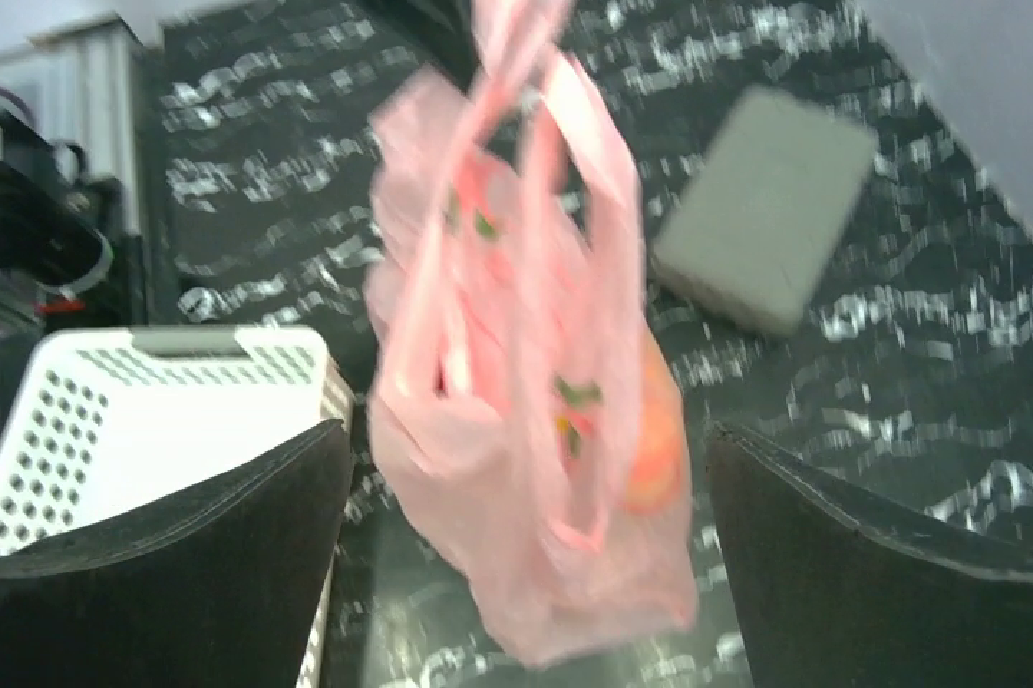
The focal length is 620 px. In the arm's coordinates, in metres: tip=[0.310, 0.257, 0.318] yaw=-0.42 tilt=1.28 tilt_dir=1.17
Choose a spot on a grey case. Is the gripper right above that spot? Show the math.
Grey case: pixel (746, 242)
Going straight down, the gripper lands at: (544, 551)
Error right in the picture: about 0.160 m
Error up in the picture: about 0.216 m
Picture right, in the arm's axes = (cos(yaw), sin(yaw)) = (cos(-0.42), sin(-0.42)) = (0.913, -0.408)
Picture up, in the arm's axes = (-sin(yaw), cos(yaw)) = (0.408, 0.913)
Move = error right * picture right + error up * picture up = 0.160 * (0.913, -0.408) + 0.216 * (0.408, 0.913) = (0.234, 0.132) m
Target = tip + move = (0.310, 0.257) + (0.234, 0.132) = (0.544, 0.389) m
Distance to move = sqrt(0.234^2 + 0.132^2) = 0.269 m
Lined up (within 0.02 m)? 0.269 >= 0.02, so no
